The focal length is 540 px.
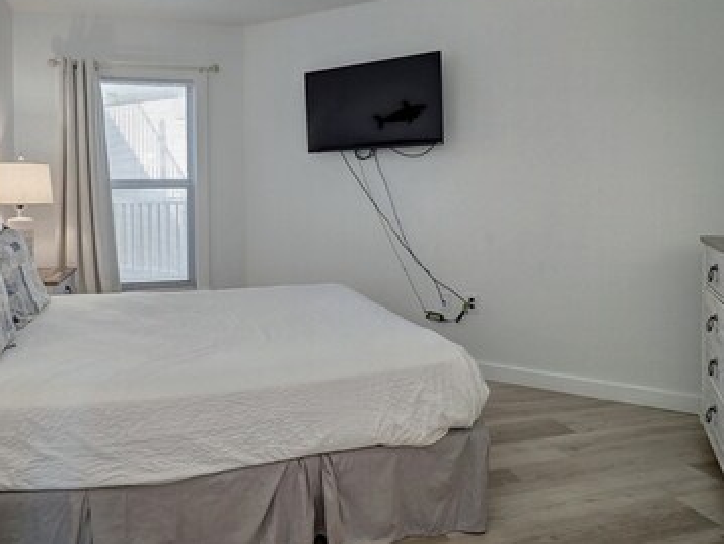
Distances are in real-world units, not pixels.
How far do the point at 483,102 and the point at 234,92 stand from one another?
1820 mm

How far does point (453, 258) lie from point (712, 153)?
57.0 inches

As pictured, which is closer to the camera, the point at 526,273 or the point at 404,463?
the point at 404,463

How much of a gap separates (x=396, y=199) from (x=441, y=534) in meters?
2.15

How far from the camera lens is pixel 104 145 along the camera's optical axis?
347 cm

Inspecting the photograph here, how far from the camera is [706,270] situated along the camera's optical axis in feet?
8.90

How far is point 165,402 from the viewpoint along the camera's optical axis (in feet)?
5.15

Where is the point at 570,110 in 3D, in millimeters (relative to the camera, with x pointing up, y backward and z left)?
(956, -3245, -1172)

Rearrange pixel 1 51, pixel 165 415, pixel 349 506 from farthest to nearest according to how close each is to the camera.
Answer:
pixel 1 51 > pixel 349 506 > pixel 165 415

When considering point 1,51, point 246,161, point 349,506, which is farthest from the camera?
point 246,161

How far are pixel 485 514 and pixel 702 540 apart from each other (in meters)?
0.73

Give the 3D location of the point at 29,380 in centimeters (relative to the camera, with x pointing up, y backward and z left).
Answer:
(-32, -152, 99)

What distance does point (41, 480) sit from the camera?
148 cm

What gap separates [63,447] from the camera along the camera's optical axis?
147 centimetres

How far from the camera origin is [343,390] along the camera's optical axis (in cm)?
180

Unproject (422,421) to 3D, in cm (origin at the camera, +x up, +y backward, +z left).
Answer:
(-47, -191, -18)

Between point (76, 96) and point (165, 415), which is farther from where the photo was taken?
point (76, 96)

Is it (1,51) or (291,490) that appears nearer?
(291,490)

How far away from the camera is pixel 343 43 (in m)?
3.64

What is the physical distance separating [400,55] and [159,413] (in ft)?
9.30

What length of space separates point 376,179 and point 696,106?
5.86 feet

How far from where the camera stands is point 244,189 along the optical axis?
161 inches

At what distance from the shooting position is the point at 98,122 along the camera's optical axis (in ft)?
11.2
